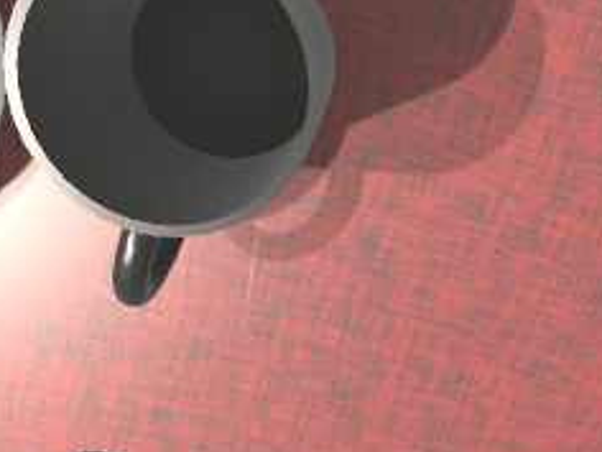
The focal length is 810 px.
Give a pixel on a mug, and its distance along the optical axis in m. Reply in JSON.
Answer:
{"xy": [167, 82], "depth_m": 0.302}

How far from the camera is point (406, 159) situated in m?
0.305

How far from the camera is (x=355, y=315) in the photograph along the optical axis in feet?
1.059

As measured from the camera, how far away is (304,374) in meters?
0.331

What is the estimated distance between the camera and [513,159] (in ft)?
0.991

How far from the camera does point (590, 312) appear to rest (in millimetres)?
315
